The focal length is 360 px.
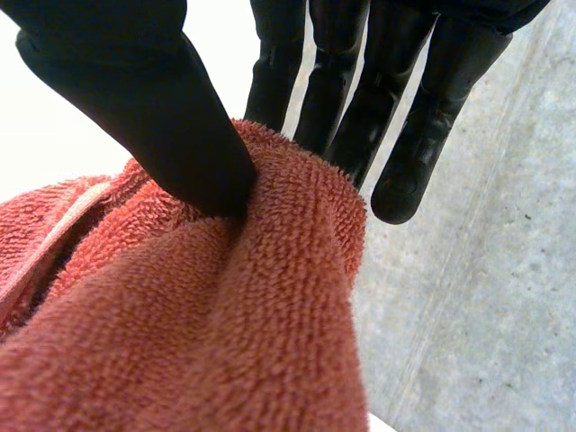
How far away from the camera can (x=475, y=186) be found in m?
0.62

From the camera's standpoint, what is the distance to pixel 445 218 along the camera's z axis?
63.8cm

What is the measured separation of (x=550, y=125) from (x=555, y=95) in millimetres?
50

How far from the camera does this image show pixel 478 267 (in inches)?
23.36

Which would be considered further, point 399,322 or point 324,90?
point 399,322

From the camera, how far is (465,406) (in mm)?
570

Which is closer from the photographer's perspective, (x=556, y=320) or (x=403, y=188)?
(x=403, y=188)

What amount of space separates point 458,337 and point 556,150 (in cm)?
33.9

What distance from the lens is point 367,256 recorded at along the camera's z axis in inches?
28.16

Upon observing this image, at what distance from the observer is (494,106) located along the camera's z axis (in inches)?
24.38

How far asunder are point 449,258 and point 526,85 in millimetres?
321

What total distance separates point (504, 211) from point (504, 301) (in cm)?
14.6

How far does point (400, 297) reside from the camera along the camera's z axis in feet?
2.17

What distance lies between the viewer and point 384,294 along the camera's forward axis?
681 mm

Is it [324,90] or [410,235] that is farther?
[410,235]

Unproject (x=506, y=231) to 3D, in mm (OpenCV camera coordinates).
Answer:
(364, 31, 578)

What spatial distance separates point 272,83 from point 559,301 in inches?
23.27

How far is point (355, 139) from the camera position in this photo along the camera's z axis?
129mm

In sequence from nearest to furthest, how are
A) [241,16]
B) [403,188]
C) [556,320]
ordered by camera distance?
1. [403,188]
2. [556,320]
3. [241,16]

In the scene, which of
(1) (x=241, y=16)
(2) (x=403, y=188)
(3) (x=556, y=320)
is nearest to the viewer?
(2) (x=403, y=188)

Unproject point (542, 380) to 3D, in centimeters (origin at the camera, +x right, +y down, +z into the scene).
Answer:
(38.0, 24.7, 51.9)

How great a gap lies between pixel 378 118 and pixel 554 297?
566 millimetres

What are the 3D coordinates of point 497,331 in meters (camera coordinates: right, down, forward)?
(0.340, 0.190, 0.562)
